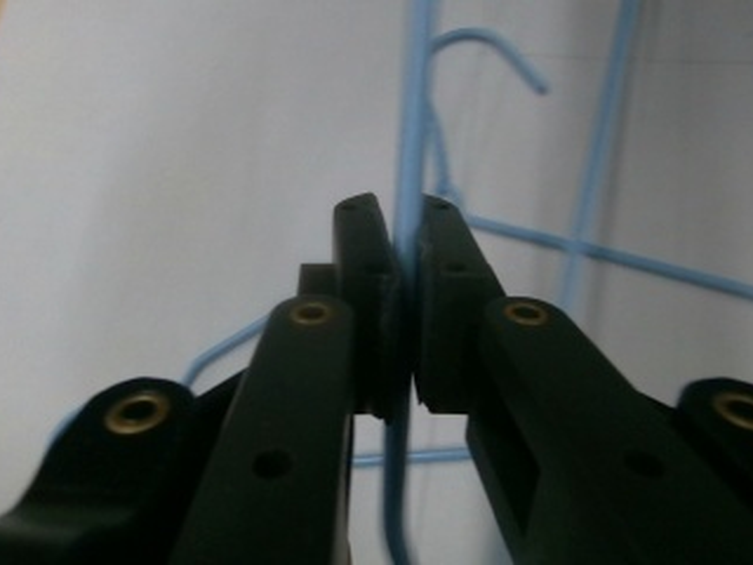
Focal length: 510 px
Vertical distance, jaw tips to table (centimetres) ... 12
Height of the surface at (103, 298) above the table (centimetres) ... 0
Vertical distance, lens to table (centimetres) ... 22
